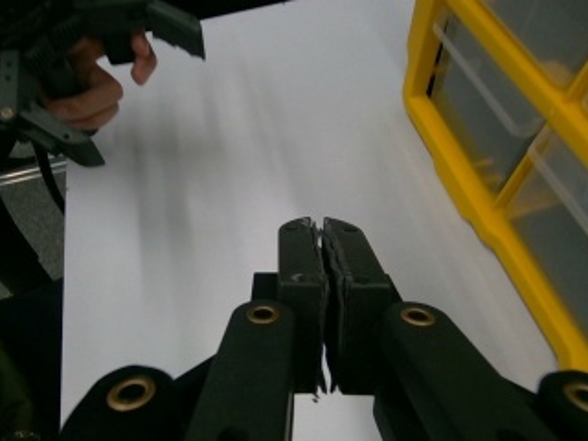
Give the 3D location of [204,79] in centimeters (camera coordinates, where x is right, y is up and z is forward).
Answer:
(-9.1, 14.3, 40.3)

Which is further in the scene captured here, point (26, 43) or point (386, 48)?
point (386, 48)

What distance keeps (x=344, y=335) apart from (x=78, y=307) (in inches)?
10.47

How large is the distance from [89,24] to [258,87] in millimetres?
181

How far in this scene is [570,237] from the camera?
0.734ft

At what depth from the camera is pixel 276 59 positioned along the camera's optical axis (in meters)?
0.415

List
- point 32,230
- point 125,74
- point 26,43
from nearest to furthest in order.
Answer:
point 26,43, point 125,74, point 32,230

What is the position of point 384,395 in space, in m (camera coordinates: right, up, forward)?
(0.016, -0.031, 0.072)

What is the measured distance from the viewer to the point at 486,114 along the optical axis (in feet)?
0.877

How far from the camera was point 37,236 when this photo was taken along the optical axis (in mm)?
1035

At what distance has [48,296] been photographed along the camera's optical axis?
0.391 meters

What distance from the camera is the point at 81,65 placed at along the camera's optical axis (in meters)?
0.274

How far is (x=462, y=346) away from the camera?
6.2 centimetres

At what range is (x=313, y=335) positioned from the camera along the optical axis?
0.077 metres

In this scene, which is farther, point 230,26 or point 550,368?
point 230,26

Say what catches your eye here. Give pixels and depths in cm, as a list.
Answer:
- organizer (456, 157): 30.8 cm

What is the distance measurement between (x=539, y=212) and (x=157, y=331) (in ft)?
0.835

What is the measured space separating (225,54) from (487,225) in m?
0.310
